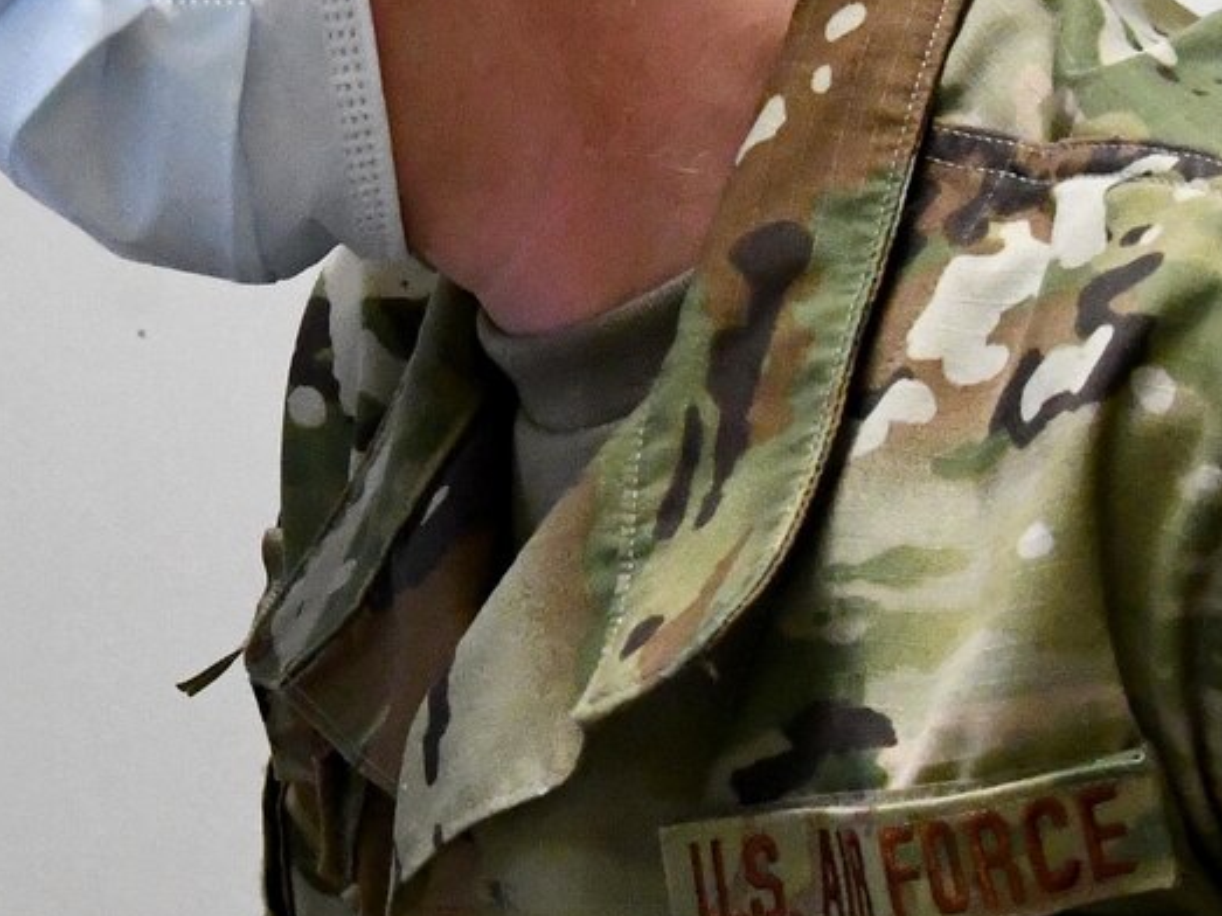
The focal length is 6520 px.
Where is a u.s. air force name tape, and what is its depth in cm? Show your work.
Pixel: (921, 858)
Edges: (674, 896), (1164, 826)
Span in the image = √((1164 - 674)² + (896 - 826)²) = 495 px
True span ≈ 8.3 cm
Depth = focal length · true span / span in the image = 6520 · 8.3 / 495 = 109.3 cm
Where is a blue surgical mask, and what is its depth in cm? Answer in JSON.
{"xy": [146, 50], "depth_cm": 121.7}
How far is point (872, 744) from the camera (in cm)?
110.3
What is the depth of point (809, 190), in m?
1.155
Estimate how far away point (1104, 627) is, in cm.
108.3
